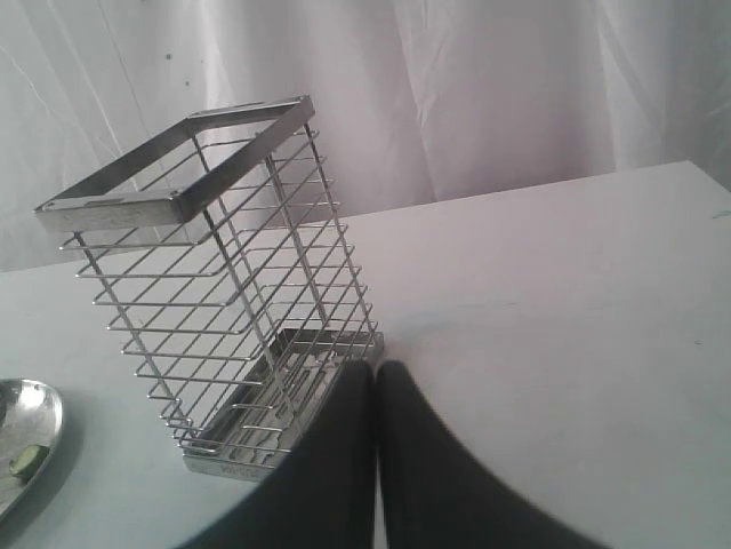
> Depth to point [616, 180], please. Use centimetres. Return JSON.
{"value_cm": 65.7}
> Could you estimate how far point [90, 108] is from the camera in centimetres? Return JSON.
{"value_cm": 89.1}
> Depth reading at point [547, 198] in centimetres? Return JSON.
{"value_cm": 65.1}
